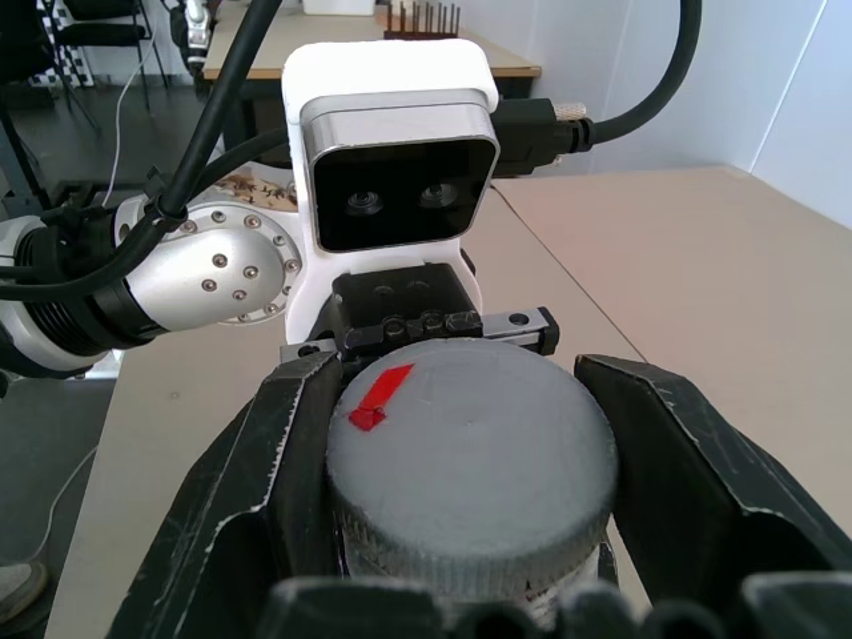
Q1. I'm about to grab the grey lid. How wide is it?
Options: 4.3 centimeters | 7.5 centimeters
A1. 4.3 centimeters

